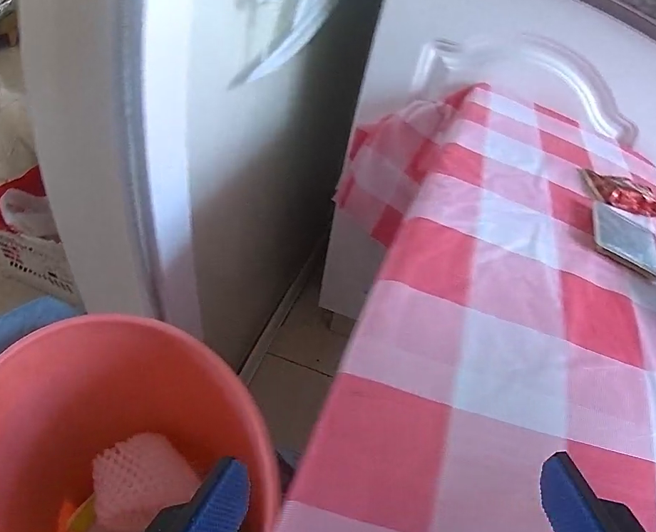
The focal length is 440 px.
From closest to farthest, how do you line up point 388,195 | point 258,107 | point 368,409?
point 368,409 → point 258,107 → point 388,195

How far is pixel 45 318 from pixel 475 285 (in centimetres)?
31.8

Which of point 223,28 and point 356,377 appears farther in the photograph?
point 223,28

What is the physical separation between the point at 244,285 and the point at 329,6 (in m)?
0.427

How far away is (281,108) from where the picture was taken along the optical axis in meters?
0.557

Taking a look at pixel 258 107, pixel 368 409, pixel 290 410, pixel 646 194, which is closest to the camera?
pixel 368 409

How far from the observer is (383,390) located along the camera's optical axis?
16.7 centimetres

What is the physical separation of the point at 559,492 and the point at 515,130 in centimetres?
36.3

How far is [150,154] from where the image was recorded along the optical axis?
0.294 m

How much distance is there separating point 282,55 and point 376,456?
1.507ft

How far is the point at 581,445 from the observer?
0.155 m

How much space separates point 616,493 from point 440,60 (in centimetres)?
48.1

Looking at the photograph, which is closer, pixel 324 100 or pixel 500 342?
pixel 500 342

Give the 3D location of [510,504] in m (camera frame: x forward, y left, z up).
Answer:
(0.135, -0.066, -0.088)

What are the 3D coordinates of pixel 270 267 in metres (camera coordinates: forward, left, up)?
(0.755, 0.099, -0.001)

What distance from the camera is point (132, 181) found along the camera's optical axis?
0.309 m

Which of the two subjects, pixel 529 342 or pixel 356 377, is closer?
pixel 356 377

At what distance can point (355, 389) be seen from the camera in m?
0.166

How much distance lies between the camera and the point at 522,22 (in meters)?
0.406

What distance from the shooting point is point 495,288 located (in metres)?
0.216

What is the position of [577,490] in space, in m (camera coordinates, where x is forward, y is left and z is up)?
(0.076, -0.055, -0.049)

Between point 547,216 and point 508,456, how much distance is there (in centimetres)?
18.6

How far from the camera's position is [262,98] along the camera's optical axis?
498 mm
